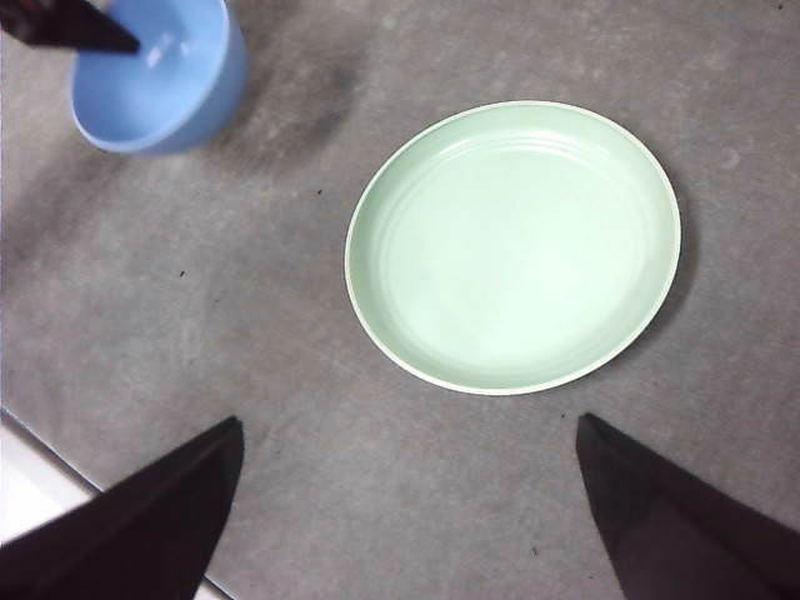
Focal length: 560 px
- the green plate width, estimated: 19.8 centimetres
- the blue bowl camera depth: 45.5 centimetres
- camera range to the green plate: 36.0 centimetres
